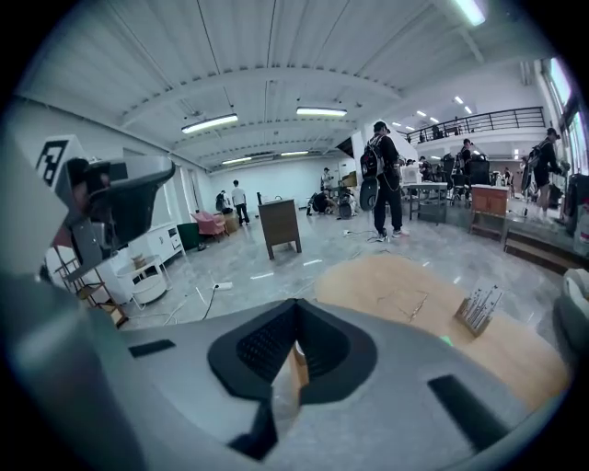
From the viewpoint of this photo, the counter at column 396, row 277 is 18.3 inches away.
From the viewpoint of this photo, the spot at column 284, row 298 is 43.4 inches away.
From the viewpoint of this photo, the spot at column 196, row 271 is 69.5 inches away.
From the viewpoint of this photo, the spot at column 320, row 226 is 125.2 inches away.
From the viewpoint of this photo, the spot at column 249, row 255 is 84.9 inches away.
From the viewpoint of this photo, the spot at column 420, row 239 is 63.8 inches away.
